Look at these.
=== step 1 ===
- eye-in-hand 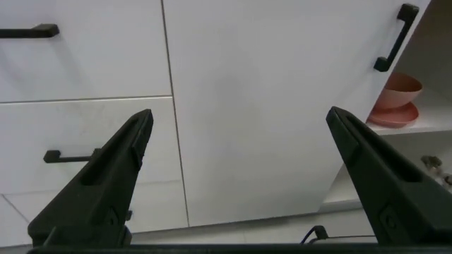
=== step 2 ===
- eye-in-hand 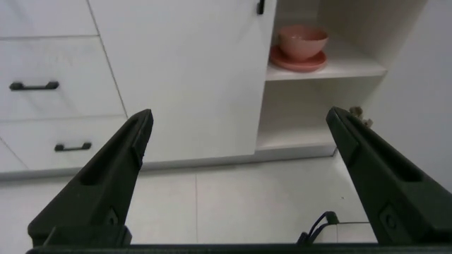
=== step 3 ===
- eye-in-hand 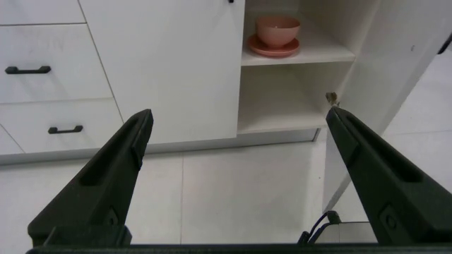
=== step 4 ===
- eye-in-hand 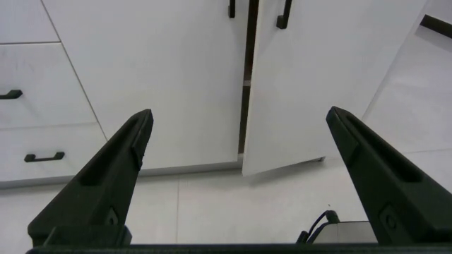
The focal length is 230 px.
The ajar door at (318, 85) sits 23.7 inches from the camera.
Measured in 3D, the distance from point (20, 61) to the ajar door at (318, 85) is 26.9 inches.
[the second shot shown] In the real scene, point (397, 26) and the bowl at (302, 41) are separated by 10.4 inches, point to point.
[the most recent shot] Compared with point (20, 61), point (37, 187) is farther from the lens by 13.1 inches.
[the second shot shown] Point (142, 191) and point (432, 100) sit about 35.0 inches from each other.
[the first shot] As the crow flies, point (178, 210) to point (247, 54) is 16.2 inches.
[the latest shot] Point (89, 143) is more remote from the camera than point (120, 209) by 22.1 inches.
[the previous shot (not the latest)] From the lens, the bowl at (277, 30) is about 27.1 inches away.
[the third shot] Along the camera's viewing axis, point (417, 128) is 45.2 inches out.
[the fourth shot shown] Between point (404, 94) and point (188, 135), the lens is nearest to point (188, 135).
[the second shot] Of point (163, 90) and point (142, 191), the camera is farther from point (142, 191).
